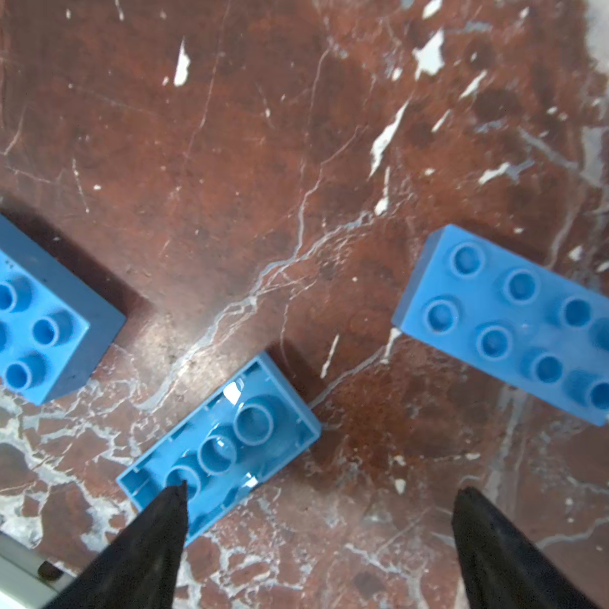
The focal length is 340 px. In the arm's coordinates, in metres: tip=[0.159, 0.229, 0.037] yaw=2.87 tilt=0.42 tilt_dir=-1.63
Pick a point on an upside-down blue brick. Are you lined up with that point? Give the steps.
Upside-down blue brick: at (230, 443)
Spot straight below the gripper: (318, 450)
Error right in the image: about -0.028 m
Error up in the image: about 0.008 m
Image right, in the arm's axes = (cos(yaw), sin(yaw)) = (cos(2.87), sin(2.87)) = (-0.963, 0.268)
Image up, in the arm's axes = (-sin(yaw), cos(yaw)) = (-0.268, -0.963)
Move = error right * image right + error up * image up = -0.028 * (-0.963, 0.268) + 0.008 * (-0.268, -0.963) = (0.025, -0.015) m
New position = tip + move = (0.159, 0.229) + (0.025, -0.015) = (0.184, 0.214) m
Distance to move = sqrt(0.025^2 + (-0.015)^2) = 0.029 m
Lined up (within 0.02 m)? 0.029 >= 0.02, so no
